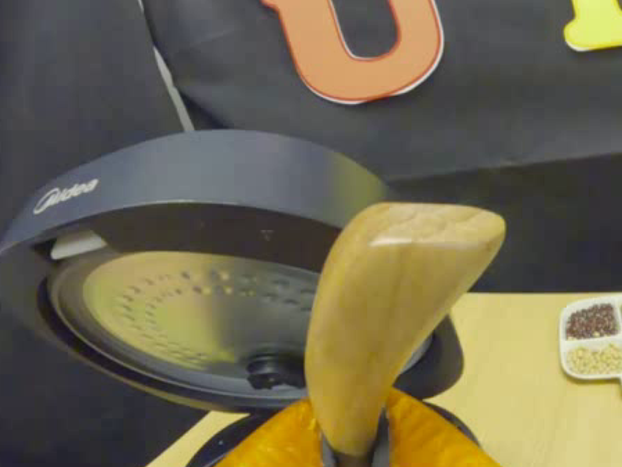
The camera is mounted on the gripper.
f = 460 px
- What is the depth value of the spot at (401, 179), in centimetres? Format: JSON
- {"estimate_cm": 69.6}
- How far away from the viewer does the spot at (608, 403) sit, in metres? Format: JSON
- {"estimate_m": 0.363}
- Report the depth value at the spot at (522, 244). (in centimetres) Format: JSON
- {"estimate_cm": 65.2}
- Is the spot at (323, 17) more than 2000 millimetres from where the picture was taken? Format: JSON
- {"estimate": false}
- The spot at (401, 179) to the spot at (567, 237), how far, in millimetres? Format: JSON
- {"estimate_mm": 287}
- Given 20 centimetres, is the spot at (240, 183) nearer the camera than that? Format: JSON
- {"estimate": true}
